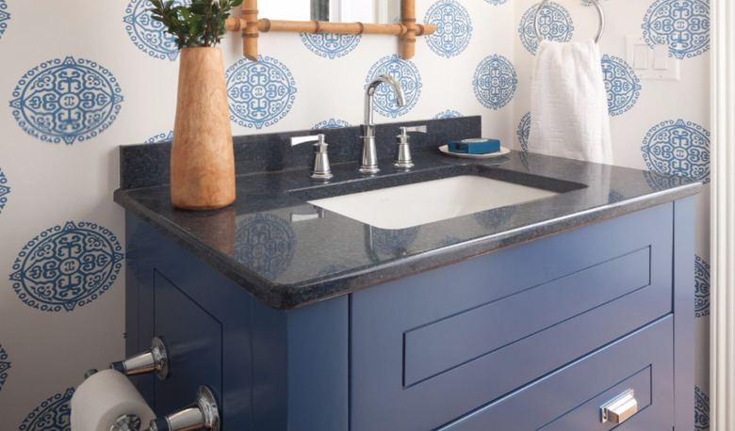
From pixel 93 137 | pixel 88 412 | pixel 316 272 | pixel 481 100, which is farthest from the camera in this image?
pixel 481 100

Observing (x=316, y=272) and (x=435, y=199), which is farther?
(x=435, y=199)

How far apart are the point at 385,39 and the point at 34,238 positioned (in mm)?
902

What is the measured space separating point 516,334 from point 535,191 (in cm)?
47

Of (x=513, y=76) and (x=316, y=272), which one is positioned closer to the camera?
(x=316, y=272)

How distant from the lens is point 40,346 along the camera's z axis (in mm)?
1223

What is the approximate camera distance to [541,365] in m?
1.11

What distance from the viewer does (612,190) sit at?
49.9 inches

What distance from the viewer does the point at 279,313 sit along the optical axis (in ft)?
2.59

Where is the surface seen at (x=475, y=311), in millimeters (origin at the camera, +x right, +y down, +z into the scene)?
(162, 143, 990)

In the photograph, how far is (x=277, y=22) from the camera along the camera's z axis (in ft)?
4.50

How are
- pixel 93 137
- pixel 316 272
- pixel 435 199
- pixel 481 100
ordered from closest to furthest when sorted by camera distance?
pixel 316 272 < pixel 93 137 < pixel 435 199 < pixel 481 100

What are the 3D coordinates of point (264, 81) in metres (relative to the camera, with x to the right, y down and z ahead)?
(-0.22, -0.29, 1.41)

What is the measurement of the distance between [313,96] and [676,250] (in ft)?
2.77

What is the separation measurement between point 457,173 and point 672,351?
0.60 metres

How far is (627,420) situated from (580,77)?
838 millimetres

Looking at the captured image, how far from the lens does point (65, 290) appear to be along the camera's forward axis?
123 cm

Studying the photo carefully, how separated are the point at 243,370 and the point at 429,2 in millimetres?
1134

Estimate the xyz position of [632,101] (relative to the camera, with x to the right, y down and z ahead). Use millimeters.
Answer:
(688, -297, 1714)

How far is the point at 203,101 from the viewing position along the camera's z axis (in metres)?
1.09

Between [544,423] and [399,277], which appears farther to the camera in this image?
[544,423]

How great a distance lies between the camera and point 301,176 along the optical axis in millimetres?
1416

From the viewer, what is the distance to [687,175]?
1641 mm
